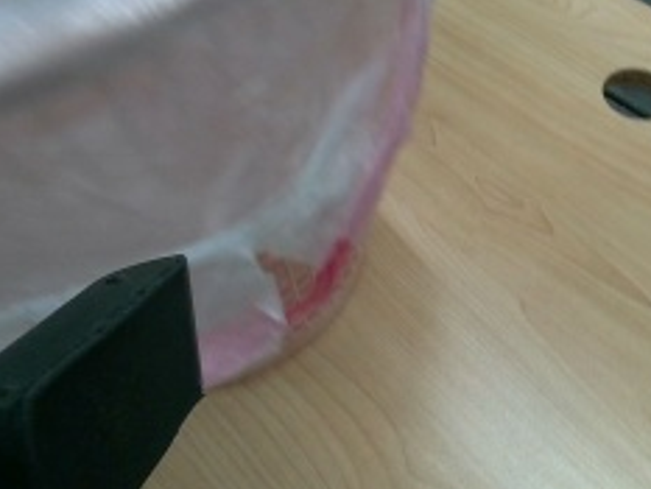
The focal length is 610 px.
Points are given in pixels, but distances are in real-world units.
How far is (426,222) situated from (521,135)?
0.307ft

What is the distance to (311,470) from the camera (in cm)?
30.9

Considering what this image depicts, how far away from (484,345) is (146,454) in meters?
0.268

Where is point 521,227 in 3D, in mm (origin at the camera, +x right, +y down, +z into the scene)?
(120, -10, 357)

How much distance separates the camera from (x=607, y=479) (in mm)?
279

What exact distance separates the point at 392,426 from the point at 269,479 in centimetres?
6.6

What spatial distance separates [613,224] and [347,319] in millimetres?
171

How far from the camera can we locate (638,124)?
1.252ft

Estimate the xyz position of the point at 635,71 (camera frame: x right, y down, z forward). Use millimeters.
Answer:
(224, -126, 408)

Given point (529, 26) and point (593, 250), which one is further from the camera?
point (529, 26)

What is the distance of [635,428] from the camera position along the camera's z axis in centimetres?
28.8

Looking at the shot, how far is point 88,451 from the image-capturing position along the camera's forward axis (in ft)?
0.232

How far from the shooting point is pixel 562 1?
45.2 cm

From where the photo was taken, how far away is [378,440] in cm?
31.0

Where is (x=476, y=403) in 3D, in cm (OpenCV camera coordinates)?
(7.9, 8.4, 31.0)

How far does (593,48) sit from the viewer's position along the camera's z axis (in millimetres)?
421

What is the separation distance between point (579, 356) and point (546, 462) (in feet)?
0.198

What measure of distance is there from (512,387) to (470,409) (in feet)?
0.084

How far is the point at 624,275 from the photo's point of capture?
330 millimetres

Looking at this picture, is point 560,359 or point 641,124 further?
point 641,124
